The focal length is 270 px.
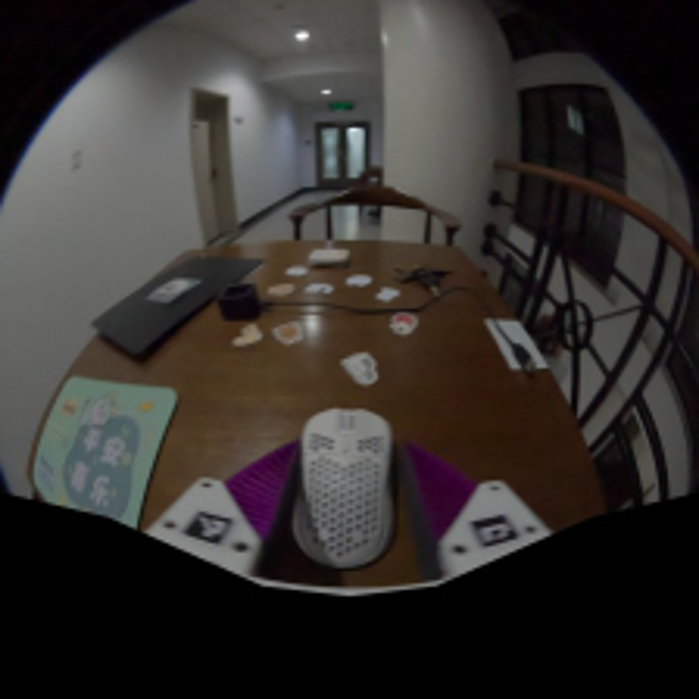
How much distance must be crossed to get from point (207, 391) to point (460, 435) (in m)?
0.242

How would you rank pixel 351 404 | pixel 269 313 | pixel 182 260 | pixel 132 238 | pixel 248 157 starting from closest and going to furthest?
pixel 351 404
pixel 269 313
pixel 182 260
pixel 132 238
pixel 248 157

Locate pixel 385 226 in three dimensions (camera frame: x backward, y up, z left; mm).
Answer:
(-1682, 813, -235)

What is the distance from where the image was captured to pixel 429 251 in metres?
0.561

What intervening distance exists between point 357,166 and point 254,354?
6.789 m

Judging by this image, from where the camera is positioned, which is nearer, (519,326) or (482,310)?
(519,326)

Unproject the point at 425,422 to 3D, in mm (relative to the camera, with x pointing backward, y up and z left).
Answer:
(-223, -64, -65)

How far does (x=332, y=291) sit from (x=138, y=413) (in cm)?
31.1

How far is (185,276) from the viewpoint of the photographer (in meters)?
0.455

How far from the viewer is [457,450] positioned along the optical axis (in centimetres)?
20.0

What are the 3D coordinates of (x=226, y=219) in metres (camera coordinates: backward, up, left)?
(-3.119, 1.734, 1.669)

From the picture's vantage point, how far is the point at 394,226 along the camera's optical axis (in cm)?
161.4

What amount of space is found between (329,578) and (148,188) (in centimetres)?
259.0

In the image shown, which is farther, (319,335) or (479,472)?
(319,335)

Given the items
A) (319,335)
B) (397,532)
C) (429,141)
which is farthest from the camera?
(429,141)

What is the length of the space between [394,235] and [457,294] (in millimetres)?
1406

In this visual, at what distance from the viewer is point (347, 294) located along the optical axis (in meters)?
0.395

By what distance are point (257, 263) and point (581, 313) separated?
5.931 ft

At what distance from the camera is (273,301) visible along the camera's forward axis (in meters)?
0.383

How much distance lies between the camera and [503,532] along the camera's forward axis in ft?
0.233

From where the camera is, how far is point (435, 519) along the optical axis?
0.090m

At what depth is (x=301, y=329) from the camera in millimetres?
329

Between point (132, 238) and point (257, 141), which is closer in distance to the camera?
point (132, 238)
